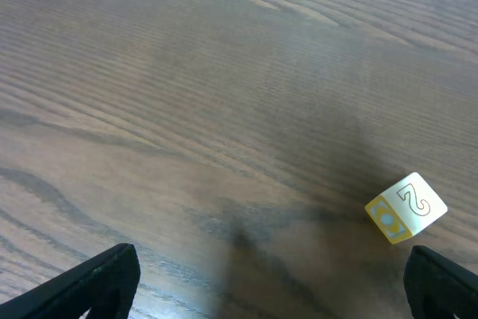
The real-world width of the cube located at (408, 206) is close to 40 mm.
